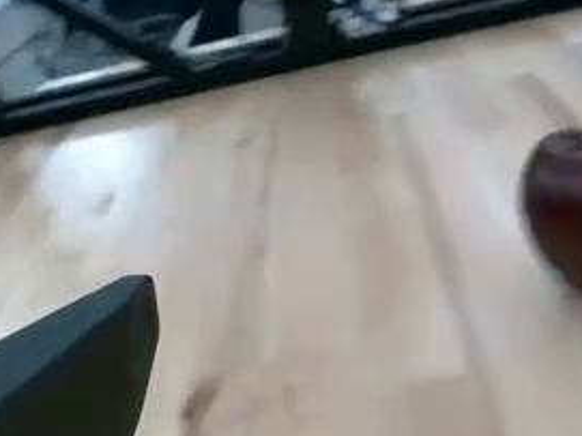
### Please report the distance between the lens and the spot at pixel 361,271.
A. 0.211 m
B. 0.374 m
B

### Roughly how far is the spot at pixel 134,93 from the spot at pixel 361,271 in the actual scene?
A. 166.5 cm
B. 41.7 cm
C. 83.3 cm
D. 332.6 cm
B

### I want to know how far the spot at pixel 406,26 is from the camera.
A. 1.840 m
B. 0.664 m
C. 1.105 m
B

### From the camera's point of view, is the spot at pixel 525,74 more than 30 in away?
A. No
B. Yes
A

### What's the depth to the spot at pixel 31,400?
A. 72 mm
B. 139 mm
A

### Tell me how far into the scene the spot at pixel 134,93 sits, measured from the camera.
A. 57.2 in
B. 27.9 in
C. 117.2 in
B

